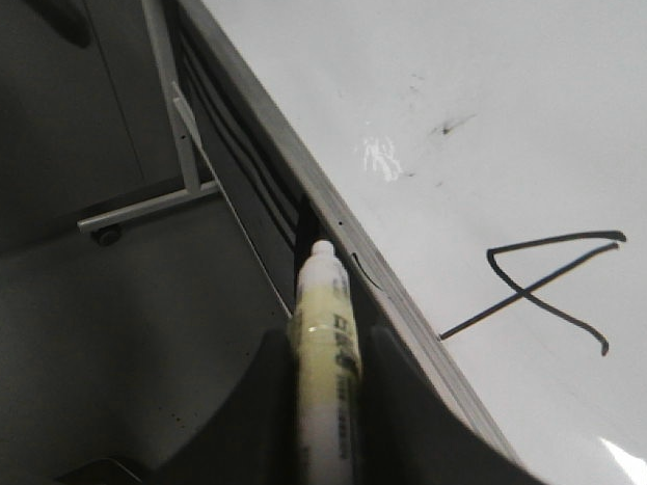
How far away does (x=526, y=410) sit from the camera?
260mm

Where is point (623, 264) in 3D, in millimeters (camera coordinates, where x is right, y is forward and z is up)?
(146, 248, -11)

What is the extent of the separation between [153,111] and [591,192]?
104.9 cm

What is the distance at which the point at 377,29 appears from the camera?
35.3cm

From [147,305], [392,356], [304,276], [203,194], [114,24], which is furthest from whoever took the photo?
[203,194]

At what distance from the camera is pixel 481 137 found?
0.978ft

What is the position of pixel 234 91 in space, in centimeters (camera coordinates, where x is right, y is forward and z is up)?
(-7.7, 43.6, 12.9)

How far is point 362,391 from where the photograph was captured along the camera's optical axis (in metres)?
0.101

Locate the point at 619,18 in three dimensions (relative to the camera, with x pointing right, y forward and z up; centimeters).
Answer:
(15.6, 26.7, 11.9)

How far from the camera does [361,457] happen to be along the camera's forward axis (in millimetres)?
93

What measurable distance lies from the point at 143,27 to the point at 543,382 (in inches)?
37.05

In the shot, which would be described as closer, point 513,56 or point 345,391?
point 345,391

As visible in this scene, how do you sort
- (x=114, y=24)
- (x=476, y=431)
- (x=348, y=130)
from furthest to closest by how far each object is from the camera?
1. (x=114, y=24)
2. (x=348, y=130)
3. (x=476, y=431)

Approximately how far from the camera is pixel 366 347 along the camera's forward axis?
0.105m

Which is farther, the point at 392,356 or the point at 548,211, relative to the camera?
the point at 548,211

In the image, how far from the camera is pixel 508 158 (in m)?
0.287

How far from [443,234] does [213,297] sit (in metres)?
1.078

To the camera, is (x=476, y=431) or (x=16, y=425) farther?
(x=16, y=425)

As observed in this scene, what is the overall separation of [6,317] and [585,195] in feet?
4.424

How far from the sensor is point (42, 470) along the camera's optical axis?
1056mm

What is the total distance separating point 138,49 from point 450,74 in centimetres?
83.5

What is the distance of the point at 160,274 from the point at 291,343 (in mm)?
1301

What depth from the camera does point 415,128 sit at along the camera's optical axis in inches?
12.73
